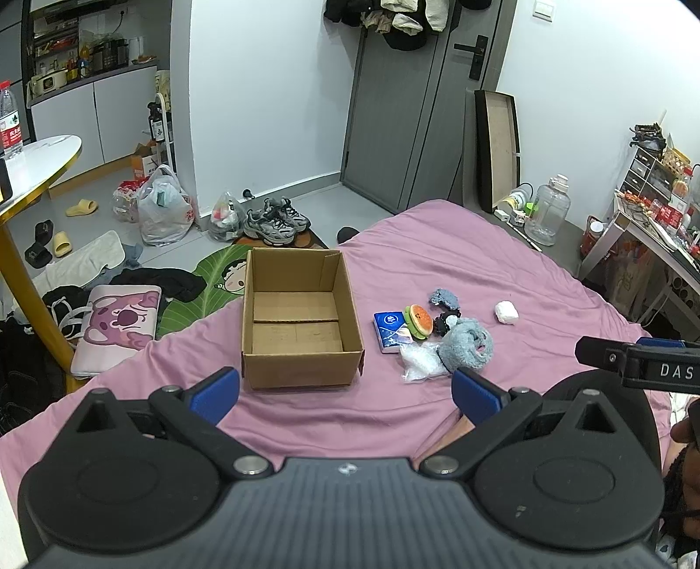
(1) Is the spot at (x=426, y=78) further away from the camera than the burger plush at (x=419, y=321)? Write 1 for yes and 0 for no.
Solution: 1
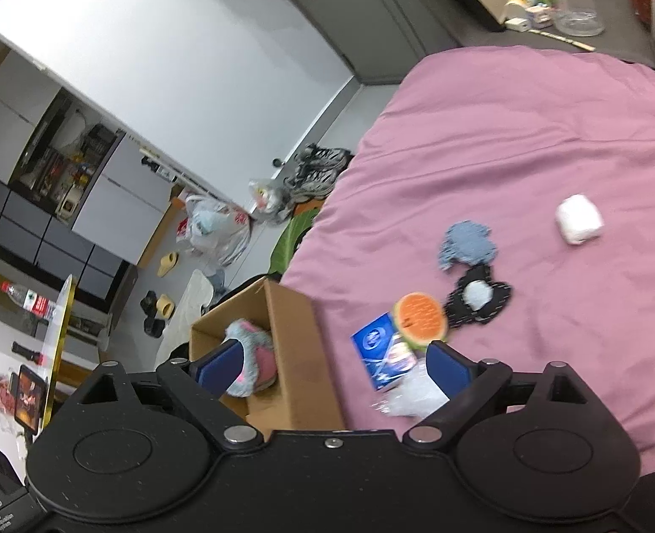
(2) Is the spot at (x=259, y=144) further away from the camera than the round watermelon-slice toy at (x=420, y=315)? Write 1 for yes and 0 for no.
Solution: 1
